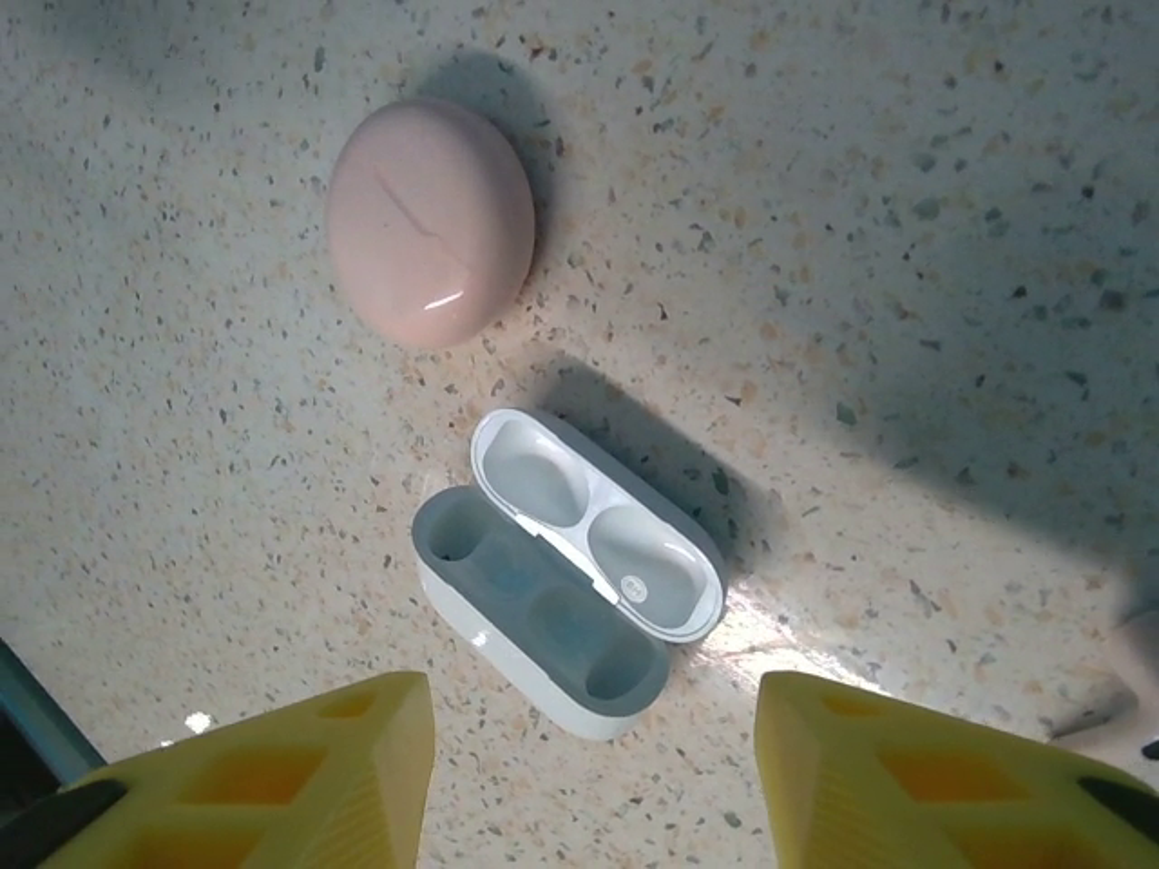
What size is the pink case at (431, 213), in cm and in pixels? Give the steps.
Real span ≈ 4.8 cm
Endpoints: (431, 100), (431, 348)
Span in the image = 348 − 100 = 248 px
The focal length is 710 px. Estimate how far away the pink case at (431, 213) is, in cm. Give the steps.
Depth = focal length × real span / span in the image = 710 × 4.8 / 248 = 13.7 cm
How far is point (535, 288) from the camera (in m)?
0.149
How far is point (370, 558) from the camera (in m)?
0.191
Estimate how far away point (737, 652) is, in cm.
14.2
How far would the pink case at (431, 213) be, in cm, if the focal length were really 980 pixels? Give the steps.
Depth = focal length × real span / span in the image = 980 × 4.8 / 248 = 19.0 cm
